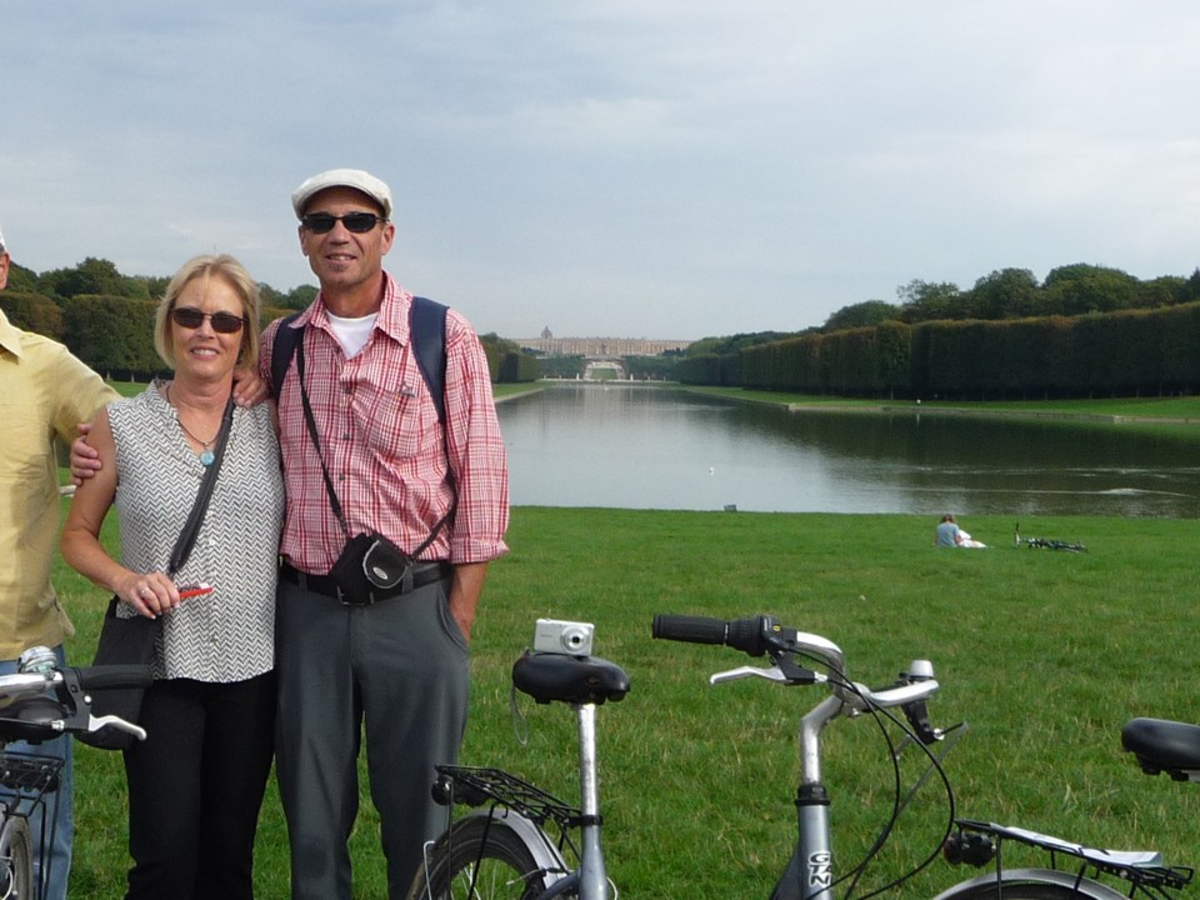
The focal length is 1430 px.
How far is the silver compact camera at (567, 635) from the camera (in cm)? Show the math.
Opposite edges: (534, 634), (594, 639)
Real size ~ 13.4 cm
Size in pixels = sqrt((594 - 534)**2 + (639 - 634)**2) = 60 px
Distance from the camera = focal length * real size / size in pixels = 1430 * 13.4 / 60 = 319.4 cm
